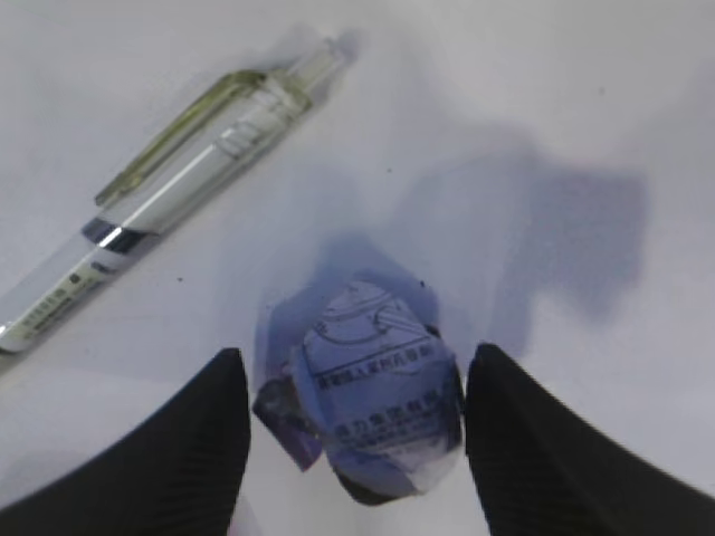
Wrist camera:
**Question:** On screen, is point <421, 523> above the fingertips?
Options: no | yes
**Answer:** no

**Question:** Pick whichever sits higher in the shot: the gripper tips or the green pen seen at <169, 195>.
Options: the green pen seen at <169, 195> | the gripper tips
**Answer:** the green pen seen at <169, 195>

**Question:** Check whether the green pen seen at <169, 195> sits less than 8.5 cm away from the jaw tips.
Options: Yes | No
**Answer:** Yes

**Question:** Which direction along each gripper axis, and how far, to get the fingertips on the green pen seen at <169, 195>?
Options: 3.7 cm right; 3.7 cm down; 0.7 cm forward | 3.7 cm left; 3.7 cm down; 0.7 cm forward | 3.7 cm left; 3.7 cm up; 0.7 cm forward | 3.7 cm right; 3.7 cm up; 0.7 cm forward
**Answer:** 3.7 cm left; 3.7 cm up; 0.7 cm forward

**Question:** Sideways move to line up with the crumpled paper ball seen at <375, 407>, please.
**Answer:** 0.4 cm right.

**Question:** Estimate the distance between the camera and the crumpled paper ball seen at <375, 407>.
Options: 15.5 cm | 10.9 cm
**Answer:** 10.9 cm

